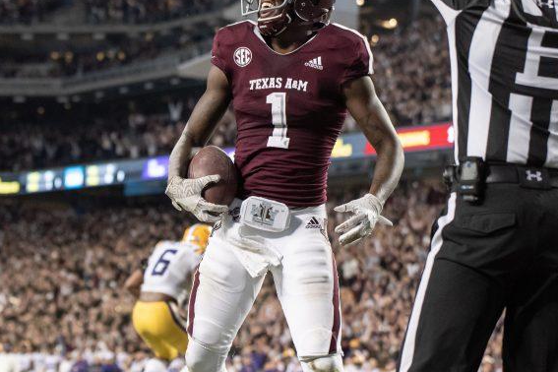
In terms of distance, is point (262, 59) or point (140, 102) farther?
point (140, 102)

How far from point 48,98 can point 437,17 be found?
16.2 m

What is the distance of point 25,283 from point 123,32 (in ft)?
37.9

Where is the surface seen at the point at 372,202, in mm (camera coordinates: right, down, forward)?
(426, 74, 5471)

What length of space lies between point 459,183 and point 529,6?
62 cm

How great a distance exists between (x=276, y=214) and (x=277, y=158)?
0.94ft

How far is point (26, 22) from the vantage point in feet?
148

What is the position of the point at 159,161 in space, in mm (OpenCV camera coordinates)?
(-3651, -739, 36732)

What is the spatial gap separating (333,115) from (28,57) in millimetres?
43485

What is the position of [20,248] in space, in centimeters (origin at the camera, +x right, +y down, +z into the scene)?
(-885, 214, 4093)

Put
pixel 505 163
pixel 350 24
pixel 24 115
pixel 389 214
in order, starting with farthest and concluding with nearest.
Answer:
pixel 24 115 > pixel 350 24 > pixel 389 214 > pixel 505 163

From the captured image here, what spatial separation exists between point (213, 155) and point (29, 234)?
3725 centimetres

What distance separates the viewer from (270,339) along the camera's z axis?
89.6 ft

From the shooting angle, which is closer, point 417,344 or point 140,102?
point 417,344

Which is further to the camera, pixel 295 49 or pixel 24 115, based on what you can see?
pixel 24 115

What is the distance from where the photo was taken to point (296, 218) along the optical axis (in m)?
5.65

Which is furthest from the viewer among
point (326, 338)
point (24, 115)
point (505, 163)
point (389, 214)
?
point (24, 115)

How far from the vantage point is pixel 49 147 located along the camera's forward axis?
145ft

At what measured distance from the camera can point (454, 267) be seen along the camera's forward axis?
3.86 meters

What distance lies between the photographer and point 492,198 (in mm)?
3851

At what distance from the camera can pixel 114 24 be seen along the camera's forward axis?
4437cm

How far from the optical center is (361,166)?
3213 centimetres

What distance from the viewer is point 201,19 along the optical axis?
4160cm
